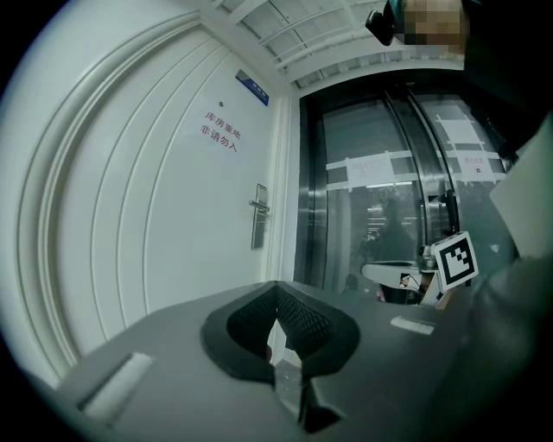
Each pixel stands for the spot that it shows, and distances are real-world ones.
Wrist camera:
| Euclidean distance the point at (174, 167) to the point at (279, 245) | 0.600 m |
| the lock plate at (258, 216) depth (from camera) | 0.648 m |
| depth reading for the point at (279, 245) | 0.715 m |
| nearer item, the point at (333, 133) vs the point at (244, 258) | the point at (244, 258) |
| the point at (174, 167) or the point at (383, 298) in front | the point at (383, 298) |
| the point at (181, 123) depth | 0.345 m |
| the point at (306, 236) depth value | 0.894 m |
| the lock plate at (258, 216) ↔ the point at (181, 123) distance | 0.517 m |
